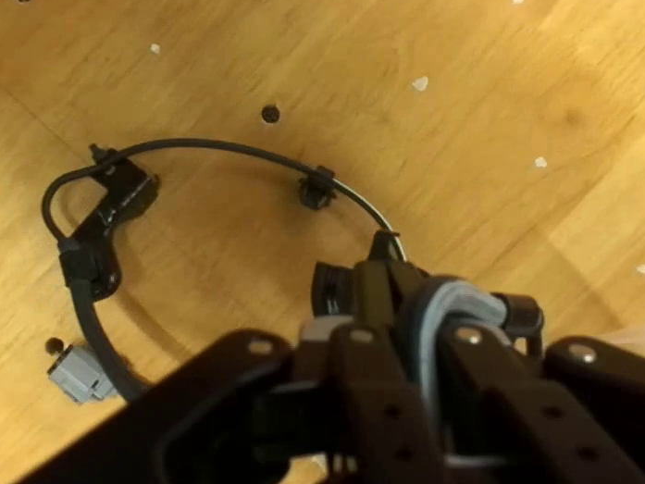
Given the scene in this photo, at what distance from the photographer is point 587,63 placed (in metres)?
0.359

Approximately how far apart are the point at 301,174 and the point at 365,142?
36 mm

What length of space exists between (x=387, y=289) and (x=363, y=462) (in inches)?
2.92

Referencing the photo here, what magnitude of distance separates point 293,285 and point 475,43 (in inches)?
6.07

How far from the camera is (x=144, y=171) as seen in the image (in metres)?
0.341

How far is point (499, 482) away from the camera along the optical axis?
0.309ft

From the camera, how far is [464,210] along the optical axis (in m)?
0.358

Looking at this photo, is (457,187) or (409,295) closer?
(409,295)

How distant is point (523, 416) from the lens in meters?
0.098

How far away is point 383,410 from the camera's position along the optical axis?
0.098 metres

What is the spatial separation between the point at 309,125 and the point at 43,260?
0.154 m

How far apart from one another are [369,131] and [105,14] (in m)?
0.146

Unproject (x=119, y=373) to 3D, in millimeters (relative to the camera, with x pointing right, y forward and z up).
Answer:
(-102, 335, -66)

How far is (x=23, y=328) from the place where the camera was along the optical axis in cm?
33.9

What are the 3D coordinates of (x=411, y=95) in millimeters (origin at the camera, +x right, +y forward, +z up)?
(45, 353, 75)

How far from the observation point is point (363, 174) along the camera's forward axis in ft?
1.156

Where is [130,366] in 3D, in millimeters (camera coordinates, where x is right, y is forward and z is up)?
(-100, 346, -65)

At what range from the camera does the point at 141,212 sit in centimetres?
34.2

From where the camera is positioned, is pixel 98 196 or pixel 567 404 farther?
pixel 98 196

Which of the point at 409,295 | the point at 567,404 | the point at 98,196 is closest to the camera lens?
the point at 567,404

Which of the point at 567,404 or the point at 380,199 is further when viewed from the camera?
the point at 380,199

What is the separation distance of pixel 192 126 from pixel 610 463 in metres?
0.288

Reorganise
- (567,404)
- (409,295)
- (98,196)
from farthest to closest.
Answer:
(98,196) > (409,295) > (567,404)
